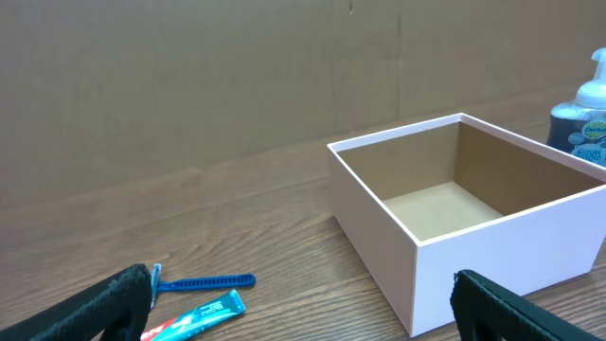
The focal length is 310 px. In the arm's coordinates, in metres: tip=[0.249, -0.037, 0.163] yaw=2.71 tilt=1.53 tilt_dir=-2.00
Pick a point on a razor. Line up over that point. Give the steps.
Razor: at (204, 281)
Spot straight below the gripper: below the image
Error right in the image ≈ -0.129 m
Error up in the image ≈ 0.162 m
Image right, in the arm's axes = (cos(yaw), sin(yaw)) = (cos(2.71), sin(2.71)) = (-0.908, 0.418)
Image up, in the arm's axes = (-sin(yaw), cos(yaw)) = (-0.418, -0.908)
Move = error right × image right + error up × image up = -0.129 × (-0.908, 0.418) + 0.162 × (-0.418, -0.908) = (0.049, -0.201) m
Goal = tip + move = (0.249, -0.037) + (0.049, -0.201) = (0.298, -0.238) m
Distance to move = √(0.049² + (-0.201)²) = 0.207 m
Lined up before moving (within 0.02 m)? 0.207 ≥ 0.02, so no
